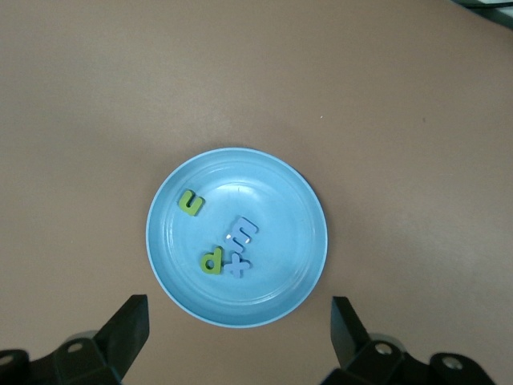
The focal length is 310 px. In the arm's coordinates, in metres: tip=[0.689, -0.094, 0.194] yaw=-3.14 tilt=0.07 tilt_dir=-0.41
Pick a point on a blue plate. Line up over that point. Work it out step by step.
Blue plate: at (237, 237)
Where the gripper would land: (261, 240)
Offset right in the picture ≈ -0.027 m
Offset up in the picture ≈ 0.004 m
Picture right, in the arm's axes = (cos(yaw), sin(yaw)) = (cos(-3.14), sin(-3.14)) = (-1.000, -0.002)
Picture up, in the arm's axes = (-sin(yaw), cos(yaw)) = (0.002, -1.000)
Move = offset right × picture right + offset up × picture up = -0.027 × (-1.000, -0.002) + 0.004 × (0.002, -1.000) = (0.027, -0.004) m
Goal = tip + move = (0.689, -0.094) + (0.027, -0.004) = (0.716, -0.098) m
Length of the move = √(0.027² + (-0.004)²) = 0.027 m
Already lined up (within 0.02 m)? 0.027 ≥ 0.02, so no
